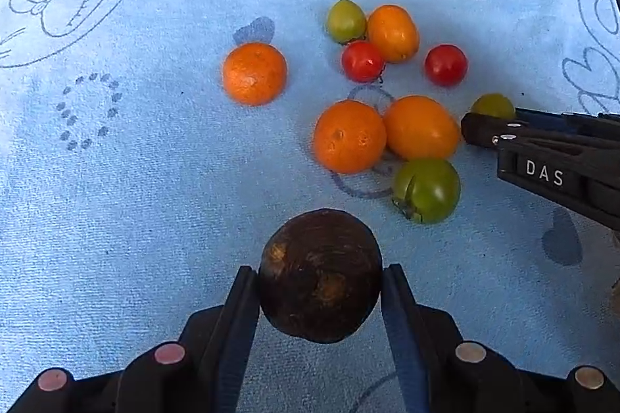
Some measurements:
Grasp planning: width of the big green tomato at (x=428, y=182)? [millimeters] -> 35
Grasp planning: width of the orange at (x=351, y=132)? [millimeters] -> 38
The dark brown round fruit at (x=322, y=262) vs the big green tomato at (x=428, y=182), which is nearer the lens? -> dark brown round fruit
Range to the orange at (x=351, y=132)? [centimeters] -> 20.5
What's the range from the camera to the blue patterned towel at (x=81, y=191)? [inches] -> 7.9
